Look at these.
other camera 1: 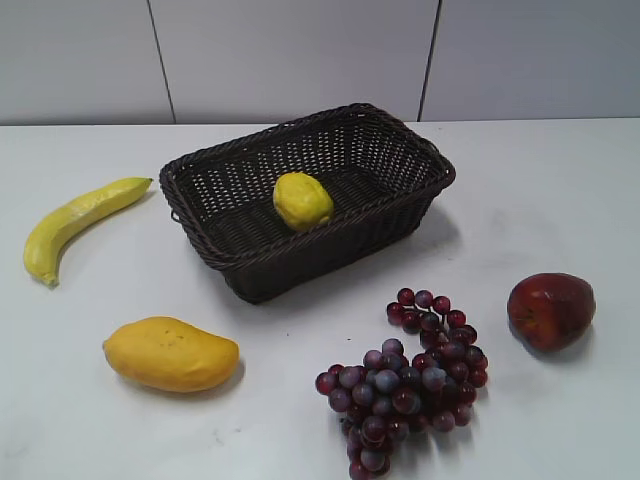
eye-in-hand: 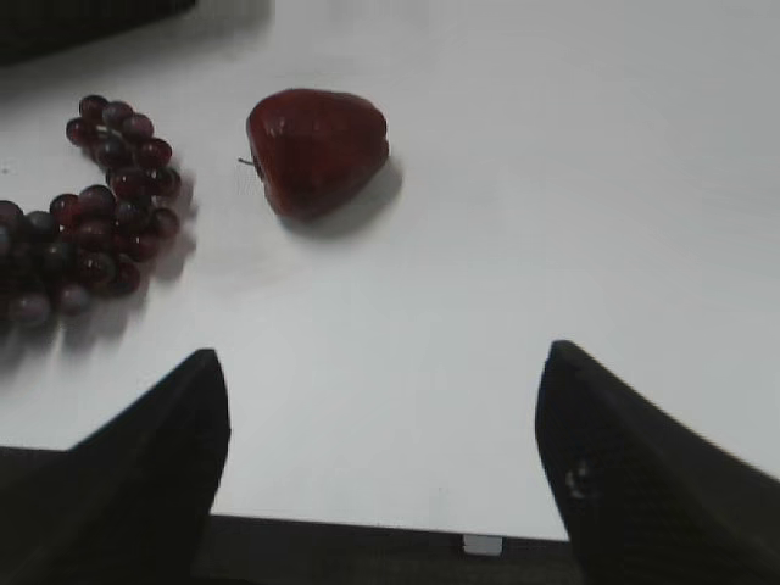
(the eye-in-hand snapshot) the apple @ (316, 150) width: 3.1 inches
